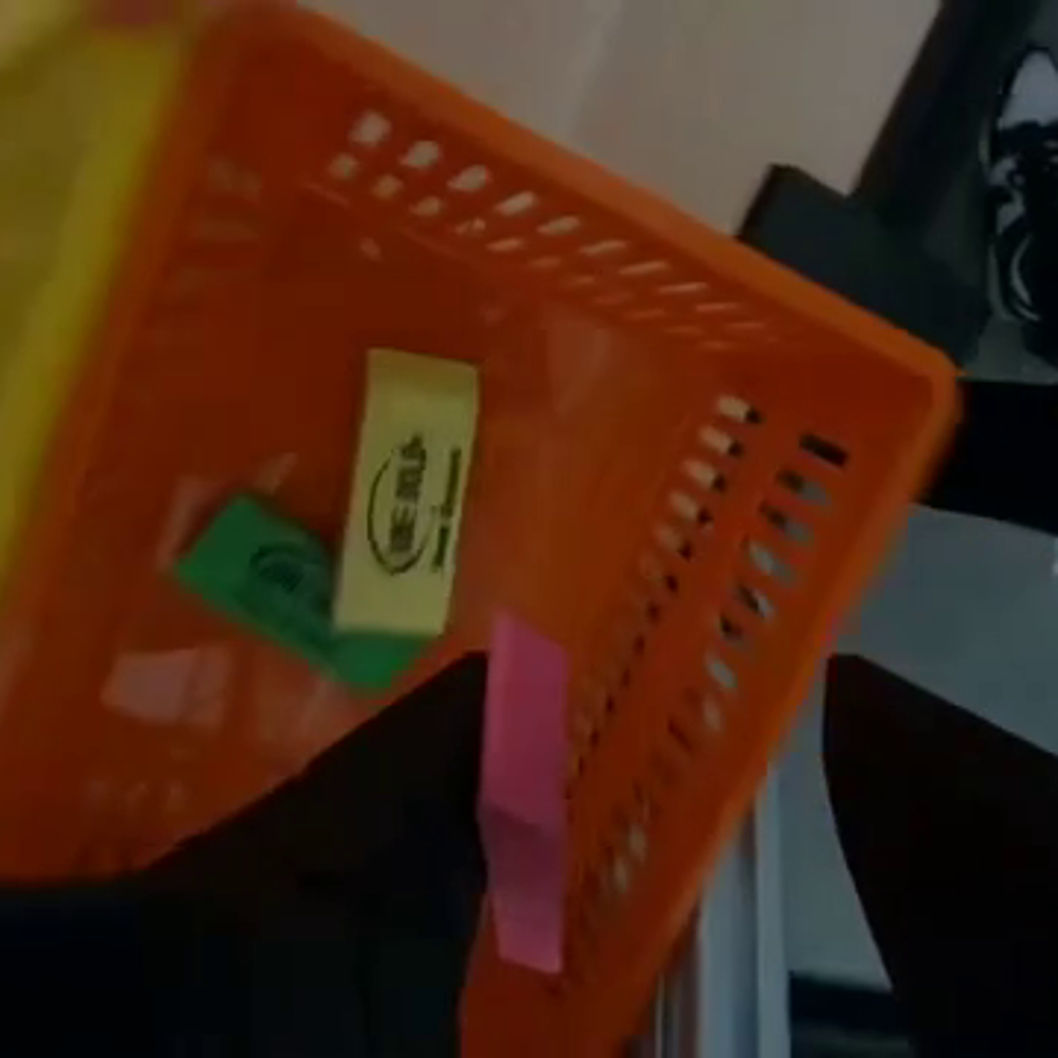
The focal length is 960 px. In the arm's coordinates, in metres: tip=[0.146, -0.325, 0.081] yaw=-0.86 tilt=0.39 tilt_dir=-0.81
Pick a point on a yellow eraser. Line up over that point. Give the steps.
Yellow eraser: at (401, 492)
Where the gripper would land: (464, 498)
Offset right in the image ≈ -0.015 m
Offset up in the image ≈ 0.006 m
Image right, in the arm's axes = (cos(yaw), sin(yaw)) = (cos(-0.86), sin(-0.86)) = (0.652, -0.758)
Image up, in the arm's axes = (-sin(yaw), cos(yaw)) = (0.758, 0.652)
Move = offset right × image right + offset up × image up = -0.015 × (0.652, -0.758) + 0.006 × (0.758, 0.652) = (-0.005, 0.015) m
Target = tip + move = (0.146, -0.325) + (-0.005, 0.015) = (0.141, -0.310) m
Length of the move = √((-0.005)² + 0.015²) = 0.016 m
Lined up to begin with (within 0.02 m)? 0.016 < 0.02, so yes
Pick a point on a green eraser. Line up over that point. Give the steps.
Green eraser: at (274, 583)
Where the gripper would land: (464, 498)
Offset right in the image ≈ -0.038 m
Offset up in the image ≈ -0.011 m
Image right, in the arm's axes = (cos(yaw), sin(yaw)) = (cos(-0.86), sin(-0.86)) = (0.652, -0.758)
Image up, in the arm's axes = (-sin(yaw), cos(yaw)) = (0.758, 0.652)
Move = offset right × image right + offset up × image up = -0.038 × (0.652, -0.758) + (-0.011) × (0.758, 0.652) = (-0.033, 0.022) m
Target = tip + move = (0.146, -0.325) + (-0.033, 0.022) = (0.113, -0.303) m
Length of the move = √((-0.033)² + 0.022²) = 0.040 m
Lined up to begin with (within 0.02 m)? 0.040 ≥ 0.02, so no
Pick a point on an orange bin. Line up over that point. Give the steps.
Orange bin: at (315, 383)
Where the gripper would land: (464, 498)
Offset right in the image ≈ -0.026 m
Offset up in the image ≈ 0.024 m
Image right, in the arm's axes = (cos(yaw), sin(yaw)) = (cos(-0.86), sin(-0.86)) = (0.652, -0.758)
Image up, in the arm's axes = (-sin(yaw), cos(yaw)) = (0.758, 0.652)
Move = offset right × image right + offset up × image up = -0.026 × (0.652, -0.758) + 0.024 × (0.758, 0.652) = (0.001, 0.035) m
Target = tip + move = (0.146, -0.325) + (0.001, 0.035) = (0.147, -0.290) m
Length of the move = √(0.001² + 0.035²) = 0.035 m
Lined up to begin with (within 0.02 m)? 0.035 ≥ 0.02, so no
